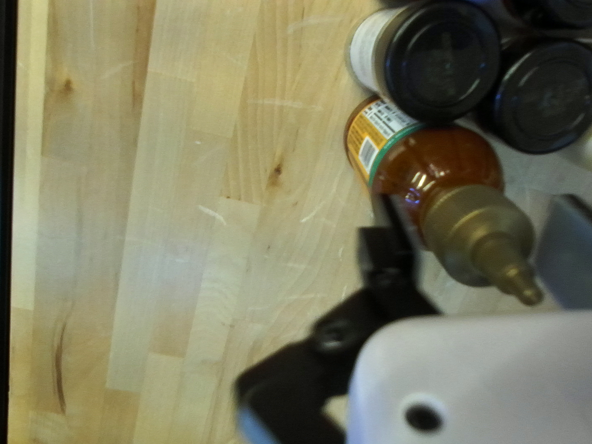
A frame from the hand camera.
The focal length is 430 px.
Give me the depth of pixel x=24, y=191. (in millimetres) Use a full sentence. The distance between the lens and pixel x=24, y=191 is 284 millimeters.
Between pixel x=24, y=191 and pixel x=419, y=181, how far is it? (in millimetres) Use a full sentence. The distance separating pixel x=419, y=181 and pixel x=24, y=191 is roughly 253 millimeters.
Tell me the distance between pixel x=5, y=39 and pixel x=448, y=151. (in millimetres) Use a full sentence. Pixel x=5, y=39 and pixel x=448, y=151 sit about 250 millimeters from each other.
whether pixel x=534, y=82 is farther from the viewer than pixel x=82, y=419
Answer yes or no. No.
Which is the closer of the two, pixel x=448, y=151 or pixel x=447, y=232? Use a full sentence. Between pixel x=448, y=151 and pixel x=447, y=232, the one more in the foreground is pixel x=447, y=232.
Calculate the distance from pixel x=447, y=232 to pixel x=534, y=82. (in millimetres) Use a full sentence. From pixel x=447, y=232 to pixel x=534, y=82 it is 74 millimeters.
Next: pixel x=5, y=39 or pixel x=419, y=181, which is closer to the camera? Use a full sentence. In the depth comparison of pixel x=5, y=39 and pixel x=419, y=181, the closer one is pixel x=419, y=181.
